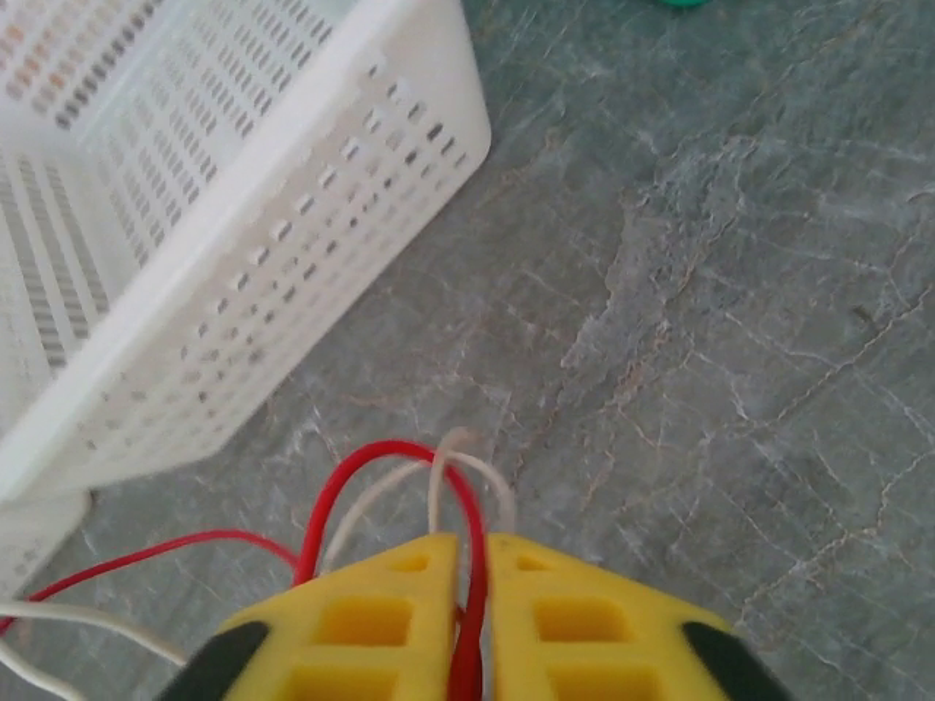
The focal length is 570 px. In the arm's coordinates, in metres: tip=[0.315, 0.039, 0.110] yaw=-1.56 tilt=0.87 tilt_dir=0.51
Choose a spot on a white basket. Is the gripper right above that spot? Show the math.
White basket: pixel (161, 219)
Spot straight below the gripper: (628, 538)
Gap right in the image ≈ -0.246 m
Gap up in the image ≈ 0.165 m
Image right, in the arm's axes = (cos(yaw), sin(yaw)) = (cos(-1.56), sin(-1.56)) = (0.011, -1.000)
Image up, in the arm's axes = (-sin(yaw), cos(yaw)) = (1.000, 0.011)
Move = gap right × image right + gap up × image up = -0.246 × (0.011, -1.000) + 0.165 × (1.000, 0.011) = (0.162, 0.248) m
Goal = tip + move = (0.315, 0.039) + (0.162, 0.248) = (0.477, 0.287) m
Length of the move = √(0.162² + 0.248²) = 0.296 m
Lined up (within 0.02 m)? 0.296 ≥ 0.02, so no
